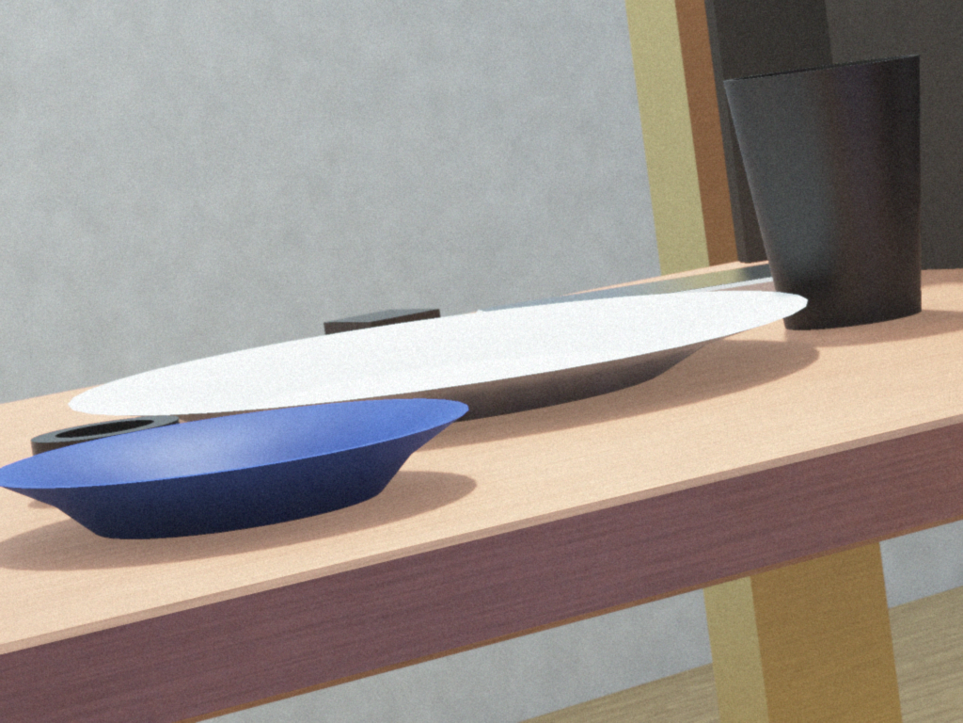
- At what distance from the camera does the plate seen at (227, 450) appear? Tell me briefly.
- Roughly 0.96 m from the viewpoint.
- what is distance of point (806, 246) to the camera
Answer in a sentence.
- It's 1.18 m away.
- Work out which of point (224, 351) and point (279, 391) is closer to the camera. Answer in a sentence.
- Point (279, 391) is in front.
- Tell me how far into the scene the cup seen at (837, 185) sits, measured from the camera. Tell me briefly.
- 1.17 m, roughly.
